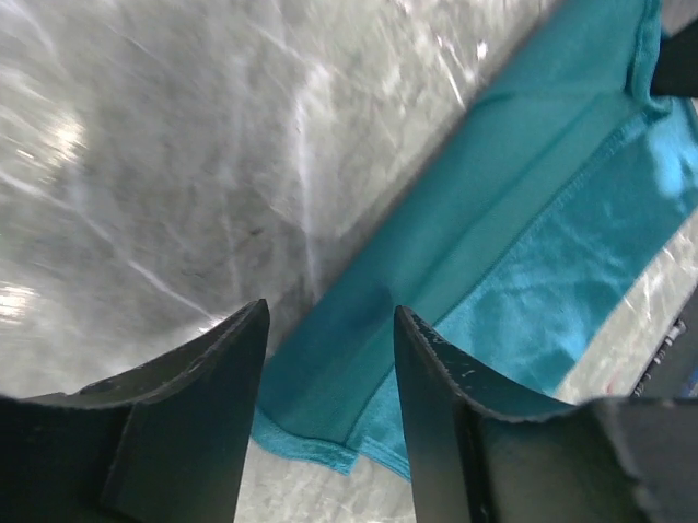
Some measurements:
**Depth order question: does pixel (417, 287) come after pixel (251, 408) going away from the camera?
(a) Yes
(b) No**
(a) Yes

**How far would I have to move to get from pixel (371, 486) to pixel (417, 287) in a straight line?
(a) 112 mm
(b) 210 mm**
(a) 112 mm

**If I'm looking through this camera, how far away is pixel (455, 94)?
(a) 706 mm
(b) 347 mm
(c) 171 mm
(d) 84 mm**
(c) 171 mm

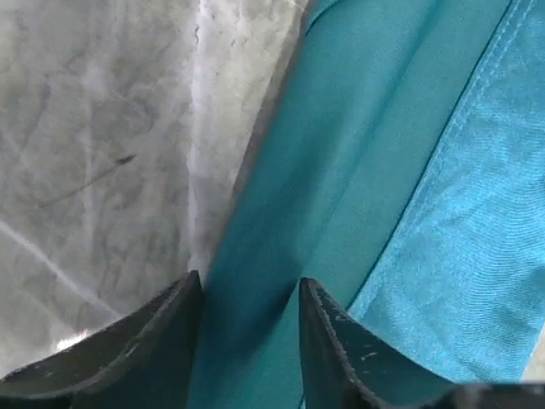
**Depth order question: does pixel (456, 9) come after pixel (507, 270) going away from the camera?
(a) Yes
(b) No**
(b) No

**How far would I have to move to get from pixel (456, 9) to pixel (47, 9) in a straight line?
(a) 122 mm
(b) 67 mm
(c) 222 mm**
(a) 122 mm

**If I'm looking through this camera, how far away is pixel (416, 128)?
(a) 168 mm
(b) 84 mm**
(a) 168 mm

